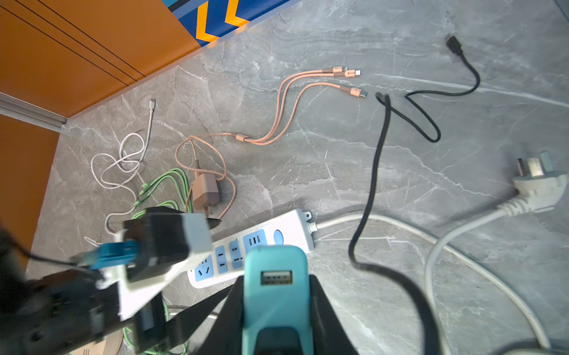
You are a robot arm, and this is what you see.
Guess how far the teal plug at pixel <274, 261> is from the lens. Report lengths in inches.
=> 3.1 in.
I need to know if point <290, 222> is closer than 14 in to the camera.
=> Yes.
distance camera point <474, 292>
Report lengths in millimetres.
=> 197 mm.
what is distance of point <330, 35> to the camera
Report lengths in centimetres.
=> 33.1 cm.
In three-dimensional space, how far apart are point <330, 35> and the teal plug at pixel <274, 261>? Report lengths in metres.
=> 0.363 m.
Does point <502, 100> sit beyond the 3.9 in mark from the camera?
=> Yes.
